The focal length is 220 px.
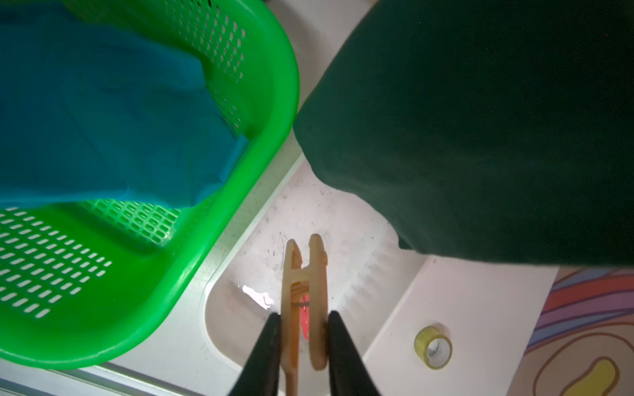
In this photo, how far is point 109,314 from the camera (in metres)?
0.169

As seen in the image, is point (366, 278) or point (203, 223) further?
point (366, 278)

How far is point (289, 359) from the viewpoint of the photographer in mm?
66

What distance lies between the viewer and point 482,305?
0.326m

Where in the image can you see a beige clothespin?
(304, 274)

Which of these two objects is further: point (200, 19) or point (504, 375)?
point (504, 375)

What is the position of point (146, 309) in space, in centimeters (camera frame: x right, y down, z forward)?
(-11.4, 7.4, 15.7)

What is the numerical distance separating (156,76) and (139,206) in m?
0.120

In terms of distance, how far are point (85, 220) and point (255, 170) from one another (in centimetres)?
19.0

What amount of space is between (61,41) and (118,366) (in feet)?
0.934

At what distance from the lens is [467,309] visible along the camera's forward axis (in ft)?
1.050

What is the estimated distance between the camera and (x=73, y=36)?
0.168m

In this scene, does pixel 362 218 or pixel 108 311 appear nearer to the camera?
pixel 108 311

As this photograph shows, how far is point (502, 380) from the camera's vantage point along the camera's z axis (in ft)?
1.117

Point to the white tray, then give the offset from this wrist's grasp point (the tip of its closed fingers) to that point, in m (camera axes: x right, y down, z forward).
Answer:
(342,219), offset (0.044, -0.025, 0.179)

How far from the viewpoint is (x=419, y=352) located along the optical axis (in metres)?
0.295

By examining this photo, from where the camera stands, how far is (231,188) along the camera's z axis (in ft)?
0.528

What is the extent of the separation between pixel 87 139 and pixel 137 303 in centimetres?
12.0

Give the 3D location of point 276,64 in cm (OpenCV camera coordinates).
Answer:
(-2.3, -9.6, 17.0)
